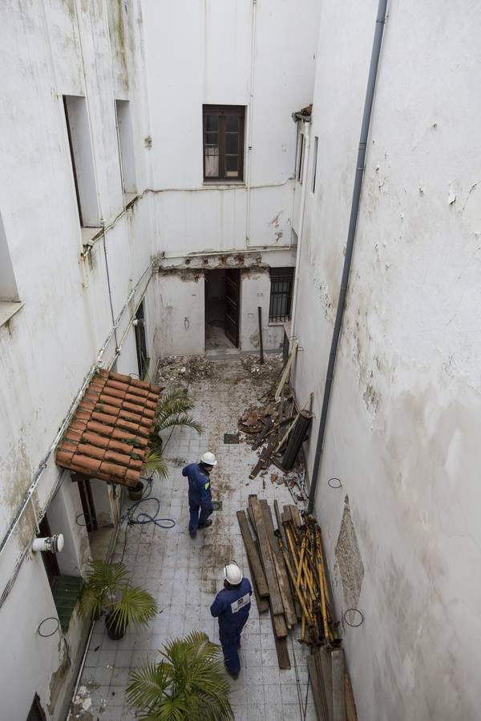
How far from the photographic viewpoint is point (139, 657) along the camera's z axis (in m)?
5.73

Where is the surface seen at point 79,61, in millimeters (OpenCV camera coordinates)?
(-1905, -3549, 5344)

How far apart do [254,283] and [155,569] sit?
762cm

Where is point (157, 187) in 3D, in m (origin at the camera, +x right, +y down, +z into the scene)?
(-1.95, -4.09, 10.62)

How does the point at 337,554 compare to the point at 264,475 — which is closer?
the point at 337,554

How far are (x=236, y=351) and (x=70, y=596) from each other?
27.6 feet

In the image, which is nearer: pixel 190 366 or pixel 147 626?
pixel 147 626

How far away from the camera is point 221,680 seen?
4.77 meters

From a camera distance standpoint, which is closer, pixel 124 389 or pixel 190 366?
pixel 124 389

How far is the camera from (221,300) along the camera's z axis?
15.6 meters

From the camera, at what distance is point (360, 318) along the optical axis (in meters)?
5.24

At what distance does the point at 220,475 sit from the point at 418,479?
5.63 meters

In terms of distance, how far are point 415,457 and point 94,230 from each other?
16.3 feet

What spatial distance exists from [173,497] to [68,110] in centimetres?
624

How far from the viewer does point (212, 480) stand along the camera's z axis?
8633 mm

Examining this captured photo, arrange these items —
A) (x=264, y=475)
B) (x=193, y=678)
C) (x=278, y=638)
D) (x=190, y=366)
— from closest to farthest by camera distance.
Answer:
(x=193, y=678), (x=278, y=638), (x=264, y=475), (x=190, y=366)

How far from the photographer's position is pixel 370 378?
479 cm

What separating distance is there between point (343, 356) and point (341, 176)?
251 cm

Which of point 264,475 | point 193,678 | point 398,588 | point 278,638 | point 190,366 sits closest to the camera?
point 398,588

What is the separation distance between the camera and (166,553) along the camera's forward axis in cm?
711

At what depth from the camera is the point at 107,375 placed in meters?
6.23

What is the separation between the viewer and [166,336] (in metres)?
12.4

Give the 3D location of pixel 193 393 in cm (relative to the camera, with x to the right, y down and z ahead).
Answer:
(-116, 83, 1119)
